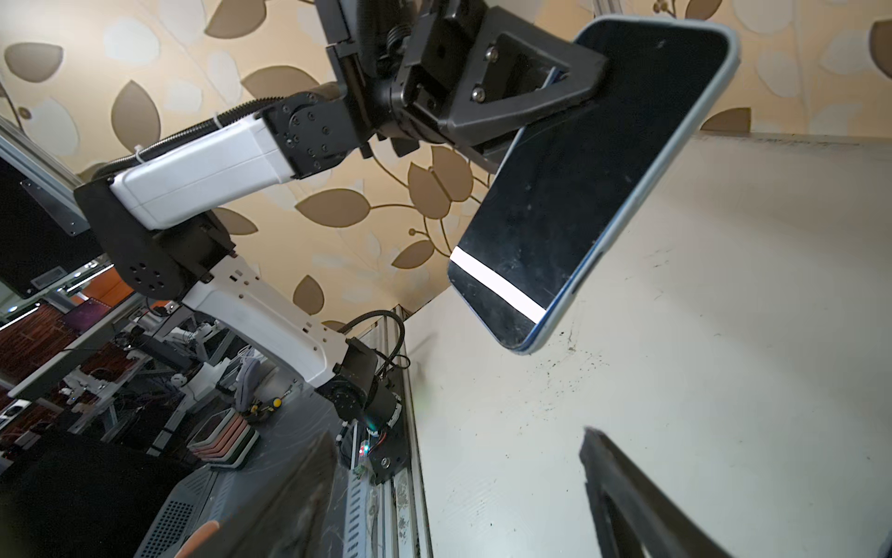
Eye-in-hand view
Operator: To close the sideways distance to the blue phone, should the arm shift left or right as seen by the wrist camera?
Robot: Right.
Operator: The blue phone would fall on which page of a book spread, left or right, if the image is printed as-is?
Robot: Right.
